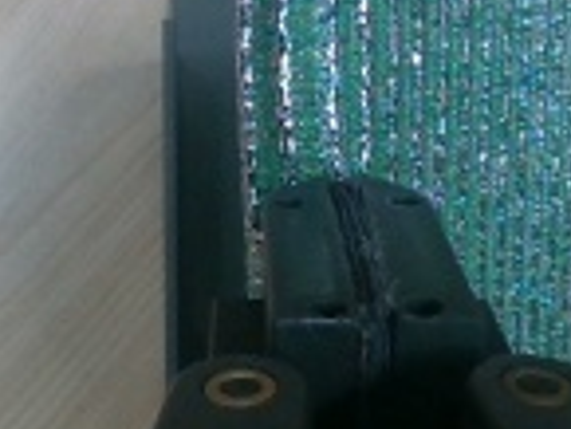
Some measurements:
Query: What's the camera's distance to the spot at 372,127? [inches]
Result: It's roughly 5.4 in from the lens.
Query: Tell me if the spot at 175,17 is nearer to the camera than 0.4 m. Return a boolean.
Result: True
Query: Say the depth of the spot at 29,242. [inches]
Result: Roughly 9.1 in from the viewpoint.
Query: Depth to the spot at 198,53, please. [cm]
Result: I'd say 23.7 cm.
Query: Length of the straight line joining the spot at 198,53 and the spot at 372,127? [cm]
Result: Around 11.2 cm.
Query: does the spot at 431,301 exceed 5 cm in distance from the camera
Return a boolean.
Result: True
